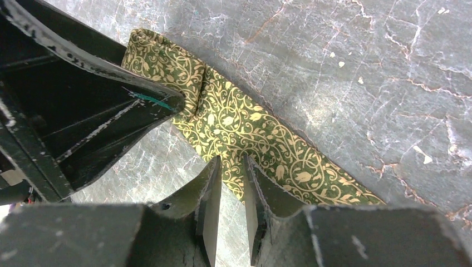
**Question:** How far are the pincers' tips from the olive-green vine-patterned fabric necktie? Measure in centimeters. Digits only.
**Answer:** 2.1

